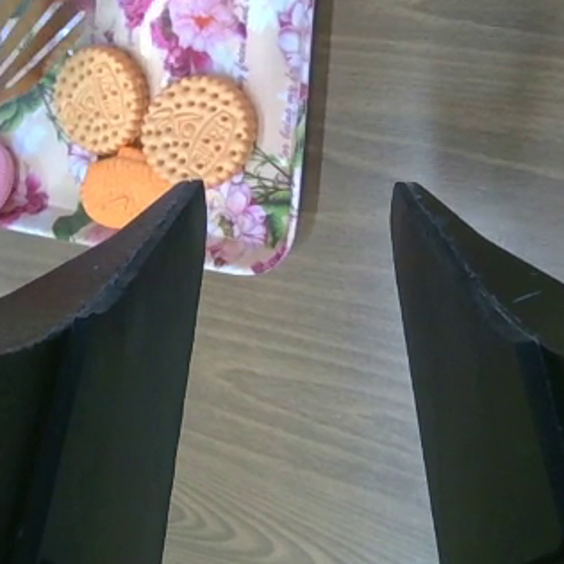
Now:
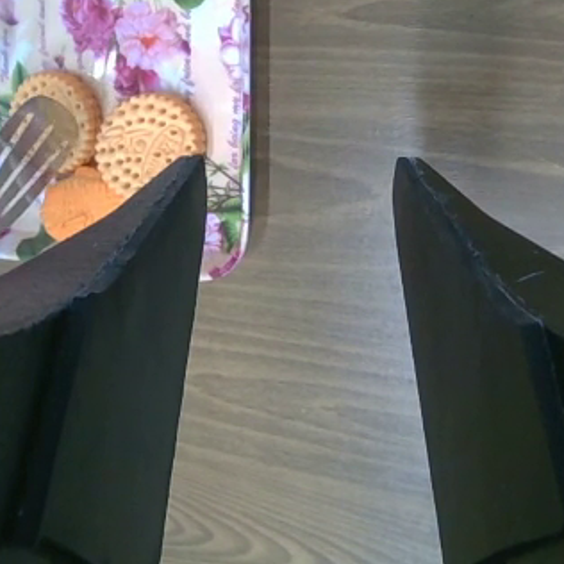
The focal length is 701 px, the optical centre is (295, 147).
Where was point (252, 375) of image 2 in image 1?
[288, 375]
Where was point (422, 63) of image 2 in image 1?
[492, 64]
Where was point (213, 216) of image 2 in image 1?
[258, 209]
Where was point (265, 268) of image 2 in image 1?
[309, 266]
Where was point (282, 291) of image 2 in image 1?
[326, 292]
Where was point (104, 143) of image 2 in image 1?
[151, 125]
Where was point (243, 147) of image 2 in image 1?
[296, 139]
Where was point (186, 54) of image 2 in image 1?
[242, 37]
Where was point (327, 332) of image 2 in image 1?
[370, 338]
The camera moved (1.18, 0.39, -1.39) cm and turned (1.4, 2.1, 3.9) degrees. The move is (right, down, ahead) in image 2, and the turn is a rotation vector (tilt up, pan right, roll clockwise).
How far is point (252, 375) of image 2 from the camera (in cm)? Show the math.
In image 1: (288, 375)
Lens distortion: small
With the camera's turn undone = (288, 375) rotated by (-1.4, -2.1, -3.9) degrees = (278, 395)
Shift in x = 278 - 252 = 26 px
Pixels from centre = 278 - 295 = -17 px
Depth = (focal length · move right - pixels from centre · move ahead) / shift = (701 · 1.18 - (-17) · (-1.39)) / 26 = (827.18 - 23.63) / 26 = 803.55 / 26 = 30.9 cm
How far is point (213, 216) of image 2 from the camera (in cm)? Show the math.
In image 1: (258, 209)
Lens distortion: small
With the camera's turn undone = (258, 209) rotated by (-1.4, -2.1, -3.9) degrees = (237, 230)
Shift in x = 237 - 213 = 24 px
Pixels from centre = 237 - 295 = -58 px
Depth = (focal length · move right - pixels from centre · move ahead) / shift = (701 · 1.18 - (-58) · (-1.39)) / 24 = (827.18 - 80.62) / 24 = 746.56 / 24 = 31.1 cm
